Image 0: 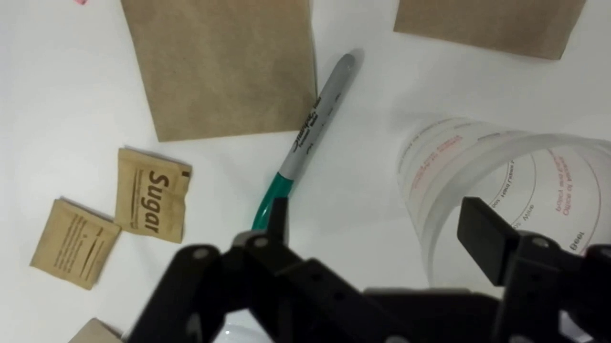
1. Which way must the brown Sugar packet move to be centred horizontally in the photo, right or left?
right
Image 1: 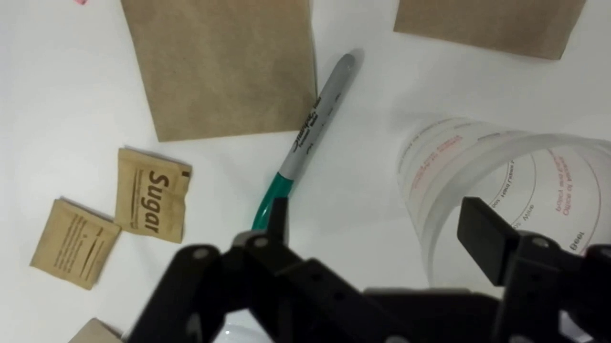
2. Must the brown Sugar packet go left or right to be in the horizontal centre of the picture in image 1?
right
